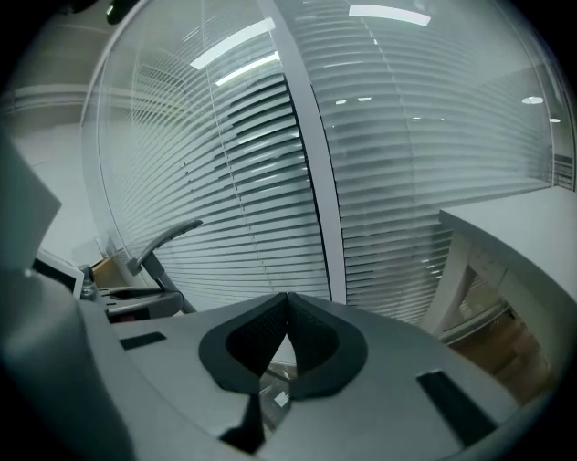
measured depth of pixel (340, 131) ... 7.4 in
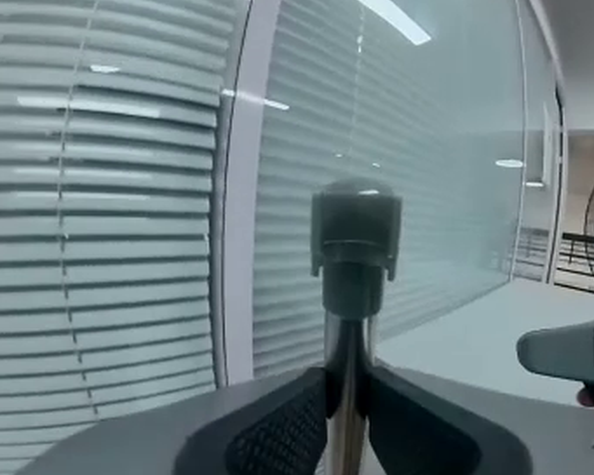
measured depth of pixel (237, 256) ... 10.5 in
